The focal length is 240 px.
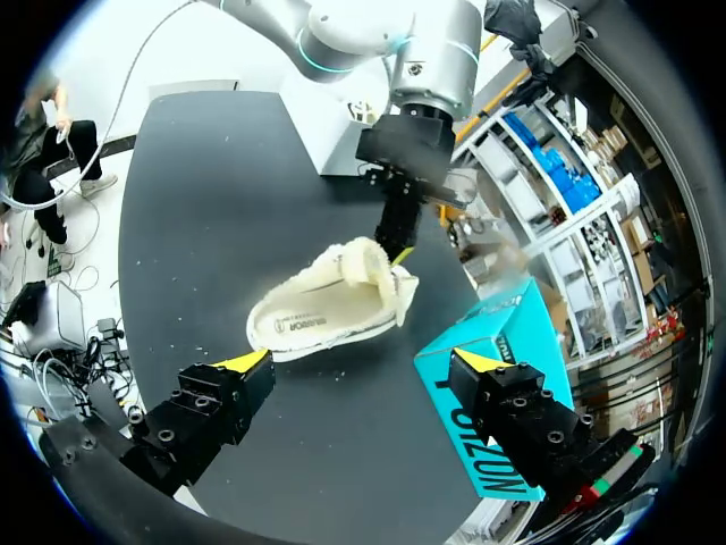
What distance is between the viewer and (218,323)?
253 millimetres

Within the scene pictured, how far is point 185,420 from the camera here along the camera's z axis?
4.4cm

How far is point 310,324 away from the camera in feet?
0.954

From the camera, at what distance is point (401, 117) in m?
0.214

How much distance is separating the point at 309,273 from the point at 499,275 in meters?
1.813

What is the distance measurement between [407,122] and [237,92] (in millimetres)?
571

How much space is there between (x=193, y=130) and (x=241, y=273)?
0.354m

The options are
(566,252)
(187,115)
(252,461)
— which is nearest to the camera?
(252,461)

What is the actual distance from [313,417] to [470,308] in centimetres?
42.0

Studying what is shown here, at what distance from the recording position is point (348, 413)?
0.933 feet

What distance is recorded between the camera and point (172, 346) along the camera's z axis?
207 millimetres

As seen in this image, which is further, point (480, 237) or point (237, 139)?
point (480, 237)

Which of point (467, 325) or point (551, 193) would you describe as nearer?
point (467, 325)

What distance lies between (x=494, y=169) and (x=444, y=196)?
83.38 inches

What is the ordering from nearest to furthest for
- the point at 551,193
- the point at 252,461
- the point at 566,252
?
the point at 252,461, the point at 566,252, the point at 551,193

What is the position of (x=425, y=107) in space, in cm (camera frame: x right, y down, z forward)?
(6.4, -16.9, 20.2)

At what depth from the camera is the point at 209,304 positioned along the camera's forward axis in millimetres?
255

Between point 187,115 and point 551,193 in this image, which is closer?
point 187,115

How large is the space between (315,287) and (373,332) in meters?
0.107

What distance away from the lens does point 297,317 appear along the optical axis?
28.4cm

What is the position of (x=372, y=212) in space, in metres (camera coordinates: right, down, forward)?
(0.017, -0.118, 0.488)

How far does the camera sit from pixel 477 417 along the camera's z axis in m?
0.073

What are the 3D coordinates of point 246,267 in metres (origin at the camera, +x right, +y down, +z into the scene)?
(-0.162, -0.004, 0.304)
